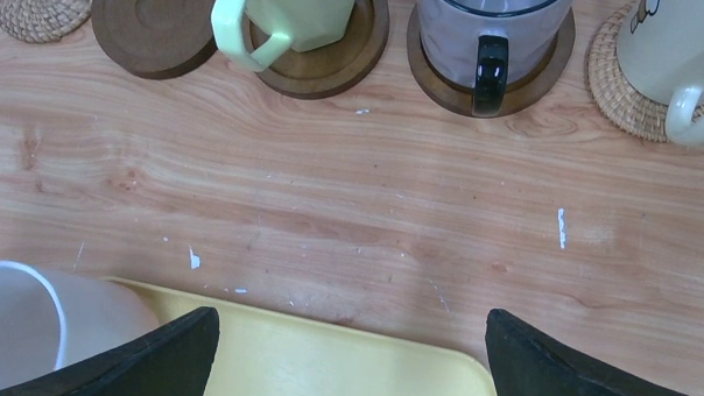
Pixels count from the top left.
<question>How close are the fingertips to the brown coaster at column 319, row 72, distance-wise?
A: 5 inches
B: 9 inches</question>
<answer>B</answer>
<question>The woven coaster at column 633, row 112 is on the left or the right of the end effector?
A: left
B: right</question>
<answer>B</answer>
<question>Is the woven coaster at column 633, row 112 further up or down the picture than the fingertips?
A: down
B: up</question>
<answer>B</answer>
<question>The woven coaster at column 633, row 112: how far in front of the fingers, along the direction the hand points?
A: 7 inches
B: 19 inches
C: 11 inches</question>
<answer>A</answer>
